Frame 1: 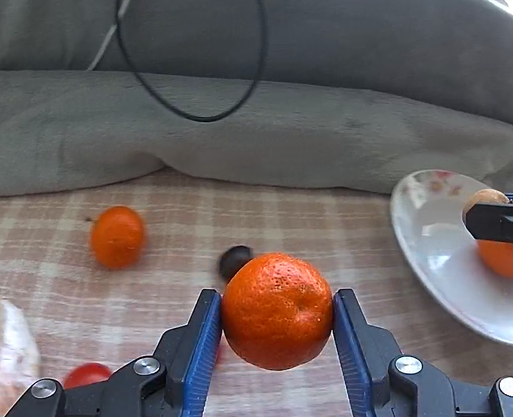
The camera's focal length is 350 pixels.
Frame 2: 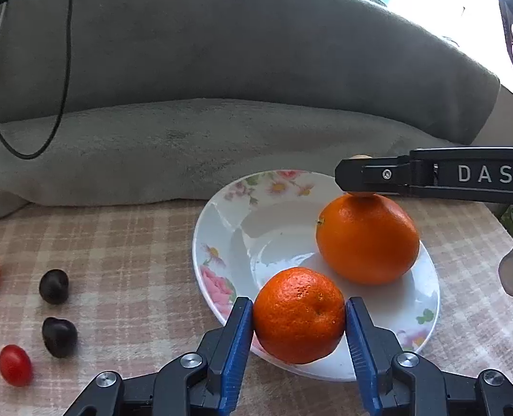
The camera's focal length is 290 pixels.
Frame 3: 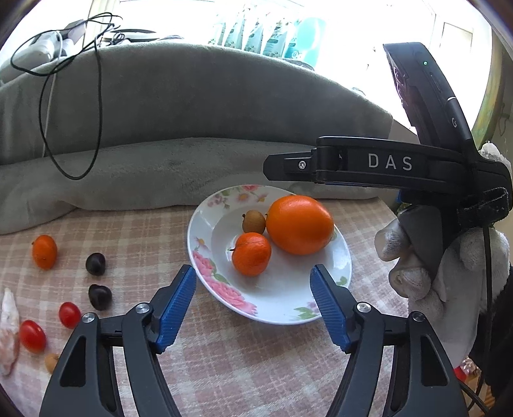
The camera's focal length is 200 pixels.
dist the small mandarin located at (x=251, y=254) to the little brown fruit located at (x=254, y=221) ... 0.05 meters
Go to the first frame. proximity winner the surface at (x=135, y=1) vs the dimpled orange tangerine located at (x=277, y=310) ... the dimpled orange tangerine located at (x=277, y=310)
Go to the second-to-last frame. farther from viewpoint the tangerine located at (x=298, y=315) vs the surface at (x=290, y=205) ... the surface at (x=290, y=205)
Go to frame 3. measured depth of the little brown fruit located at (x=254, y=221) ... 0.22 meters
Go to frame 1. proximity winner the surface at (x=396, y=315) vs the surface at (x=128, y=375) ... the surface at (x=128, y=375)
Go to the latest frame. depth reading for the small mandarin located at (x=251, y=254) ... 0.17 meters
